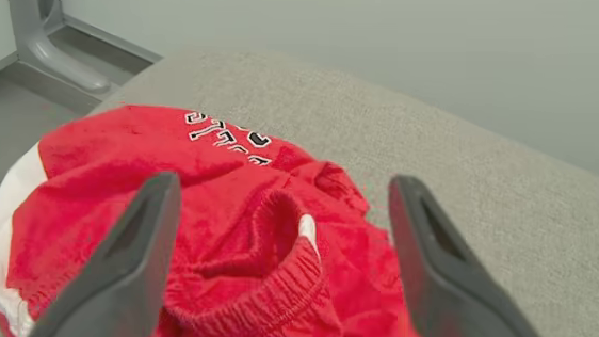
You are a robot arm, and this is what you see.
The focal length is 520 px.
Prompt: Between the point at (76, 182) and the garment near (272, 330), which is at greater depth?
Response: The point at (76, 182) sits farther back.

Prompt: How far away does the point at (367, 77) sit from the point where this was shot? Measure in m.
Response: It's roughly 0.757 metres from the lens.

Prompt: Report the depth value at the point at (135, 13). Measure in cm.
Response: 82.9 centimetres.

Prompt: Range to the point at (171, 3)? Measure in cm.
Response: Looks like 79.6 centimetres.

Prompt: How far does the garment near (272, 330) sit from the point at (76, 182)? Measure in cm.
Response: About 13.3 centimetres.

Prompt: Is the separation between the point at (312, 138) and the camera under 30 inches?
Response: yes

